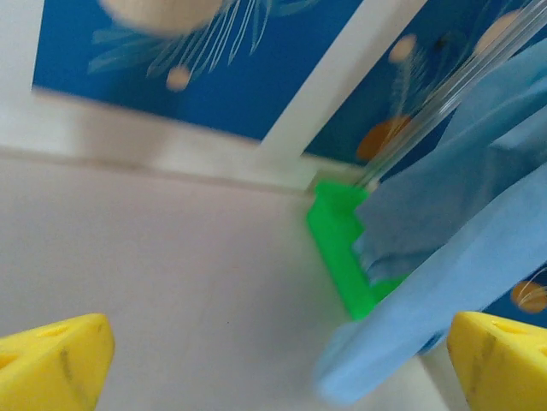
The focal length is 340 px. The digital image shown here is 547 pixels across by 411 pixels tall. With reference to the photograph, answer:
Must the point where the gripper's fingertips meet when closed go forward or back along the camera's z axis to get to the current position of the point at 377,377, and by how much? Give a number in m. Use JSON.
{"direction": "forward", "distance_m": 0.313}

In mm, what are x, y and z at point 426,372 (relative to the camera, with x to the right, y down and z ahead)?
(350, 382, 762)

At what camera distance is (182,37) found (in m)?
0.502

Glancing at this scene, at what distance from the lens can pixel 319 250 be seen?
32.64 inches

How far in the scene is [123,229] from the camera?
56.6cm

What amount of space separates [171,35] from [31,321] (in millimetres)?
429

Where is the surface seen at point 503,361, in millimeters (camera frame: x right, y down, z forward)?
(50, 34, 73)

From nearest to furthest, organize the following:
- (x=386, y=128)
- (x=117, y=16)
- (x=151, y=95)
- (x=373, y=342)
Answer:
(x=373, y=342), (x=117, y=16), (x=151, y=95), (x=386, y=128)

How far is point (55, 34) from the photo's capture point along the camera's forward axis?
438mm

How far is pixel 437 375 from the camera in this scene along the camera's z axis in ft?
2.566

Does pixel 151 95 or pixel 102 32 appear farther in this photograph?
pixel 151 95

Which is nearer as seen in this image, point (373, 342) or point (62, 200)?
point (373, 342)

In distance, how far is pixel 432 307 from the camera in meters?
0.316

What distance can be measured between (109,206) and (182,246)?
0.464ft

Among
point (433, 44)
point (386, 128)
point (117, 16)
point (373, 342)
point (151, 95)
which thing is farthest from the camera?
point (386, 128)

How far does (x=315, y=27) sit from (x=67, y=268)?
544mm

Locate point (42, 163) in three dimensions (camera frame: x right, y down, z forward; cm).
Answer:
(-39.0, -7.0, 56.0)

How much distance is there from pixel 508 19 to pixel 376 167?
0.440m

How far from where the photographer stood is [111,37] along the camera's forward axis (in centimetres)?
46.5

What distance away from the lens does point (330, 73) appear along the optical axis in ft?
2.173

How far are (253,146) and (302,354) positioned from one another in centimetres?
43.5

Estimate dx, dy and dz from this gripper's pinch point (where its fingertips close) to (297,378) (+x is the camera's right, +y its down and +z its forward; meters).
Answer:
(0.039, 0.258, 0.474)

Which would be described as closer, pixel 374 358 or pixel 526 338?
pixel 526 338

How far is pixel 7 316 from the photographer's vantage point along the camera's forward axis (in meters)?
0.401

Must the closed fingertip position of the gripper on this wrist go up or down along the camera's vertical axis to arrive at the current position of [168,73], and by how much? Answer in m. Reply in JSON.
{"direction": "up", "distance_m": 0.247}

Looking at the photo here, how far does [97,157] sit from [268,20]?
388 mm

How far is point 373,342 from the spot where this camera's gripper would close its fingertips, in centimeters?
30.8
